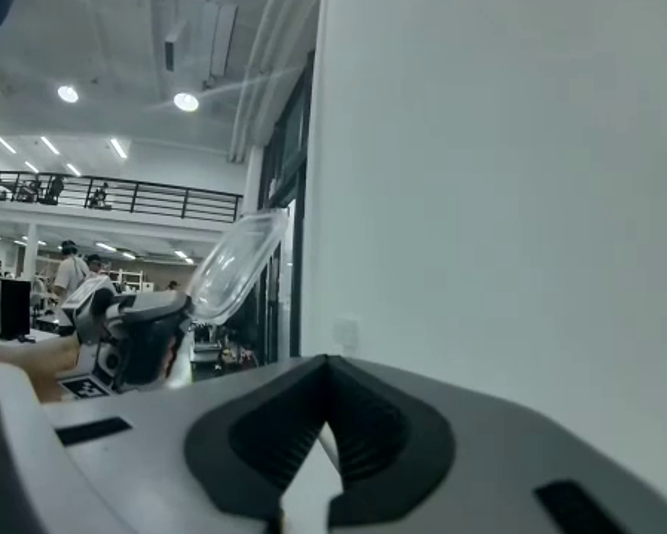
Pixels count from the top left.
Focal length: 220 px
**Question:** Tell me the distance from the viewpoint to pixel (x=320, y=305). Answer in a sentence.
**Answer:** The picture puts pixel (x=320, y=305) at a depth of 97.1cm.

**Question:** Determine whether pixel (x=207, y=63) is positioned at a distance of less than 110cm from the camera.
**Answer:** No.

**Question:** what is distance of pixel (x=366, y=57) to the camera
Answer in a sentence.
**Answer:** Seen from the camera, pixel (x=366, y=57) lies at a depth of 69.1cm.

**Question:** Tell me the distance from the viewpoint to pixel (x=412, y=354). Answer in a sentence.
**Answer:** Measured from the camera, pixel (x=412, y=354) is 51.9cm away.

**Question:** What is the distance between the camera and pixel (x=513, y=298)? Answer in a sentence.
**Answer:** From where the picture was taken, pixel (x=513, y=298) is about 31.9cm away.

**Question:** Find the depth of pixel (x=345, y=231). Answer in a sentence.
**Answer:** The depth of pixel (x=345, y=231) is 82.3cm.

